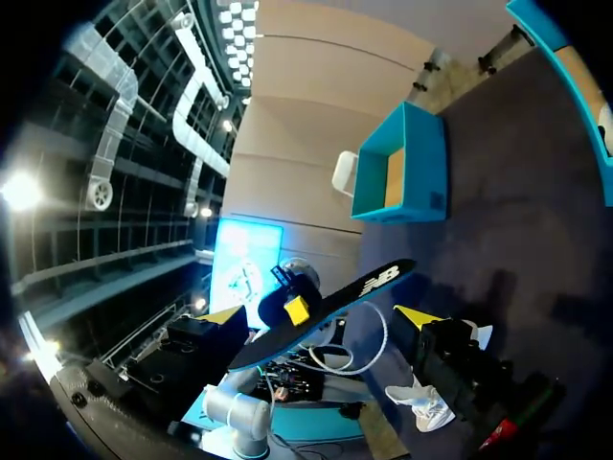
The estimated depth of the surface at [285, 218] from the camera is two hundred seven centimetres.
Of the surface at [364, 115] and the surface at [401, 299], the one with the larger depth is the surface at [364, 115].
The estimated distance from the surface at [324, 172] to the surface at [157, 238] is five hundred eight centimetres.
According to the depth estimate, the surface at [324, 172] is two hundred eight centimetres from the camera.
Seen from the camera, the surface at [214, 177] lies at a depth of five hundred sixty-seven centimetres.
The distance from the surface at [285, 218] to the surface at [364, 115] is one hundred fifty-five centimetres.
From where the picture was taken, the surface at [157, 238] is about four hundred twenty-four centimetres away.
